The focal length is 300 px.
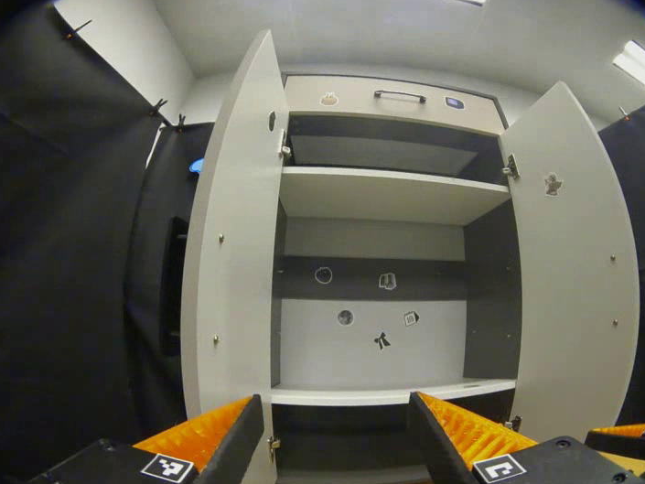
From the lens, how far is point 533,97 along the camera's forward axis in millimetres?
2020

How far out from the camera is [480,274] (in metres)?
0.598

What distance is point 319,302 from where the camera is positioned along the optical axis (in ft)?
2.178

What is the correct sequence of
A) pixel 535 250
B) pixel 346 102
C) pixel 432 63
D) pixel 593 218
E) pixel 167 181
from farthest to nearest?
pixel 432 63, pixel 167 181, pixel 346 102, pixel 535 250, pixel 593 218

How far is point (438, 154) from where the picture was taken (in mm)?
650

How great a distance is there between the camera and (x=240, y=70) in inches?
10.58

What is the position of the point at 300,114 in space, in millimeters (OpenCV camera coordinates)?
(-49, -299, 552)

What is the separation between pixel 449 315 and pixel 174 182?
1035 millimetres

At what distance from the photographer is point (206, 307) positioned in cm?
20.7

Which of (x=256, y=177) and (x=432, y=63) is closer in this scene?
(x=256, y=177)

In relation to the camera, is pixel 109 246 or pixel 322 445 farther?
pixel 109 246

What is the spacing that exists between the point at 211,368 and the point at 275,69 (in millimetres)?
469

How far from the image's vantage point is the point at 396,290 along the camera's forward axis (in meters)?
0.667

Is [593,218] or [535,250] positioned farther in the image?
[535,250]

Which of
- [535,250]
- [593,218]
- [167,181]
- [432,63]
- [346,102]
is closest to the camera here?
[593,218]

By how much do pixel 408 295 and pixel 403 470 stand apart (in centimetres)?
45.3

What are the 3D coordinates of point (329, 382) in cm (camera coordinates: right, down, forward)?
(1.2, 37.7, 61.8)

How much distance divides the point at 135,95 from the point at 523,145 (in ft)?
4.295

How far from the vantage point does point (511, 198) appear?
491 mm

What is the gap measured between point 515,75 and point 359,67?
150.5 centimetres

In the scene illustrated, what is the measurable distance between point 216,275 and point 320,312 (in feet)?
1.515

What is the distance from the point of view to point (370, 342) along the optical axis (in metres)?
0.639

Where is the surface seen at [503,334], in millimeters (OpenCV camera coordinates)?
(356, 201, 468)
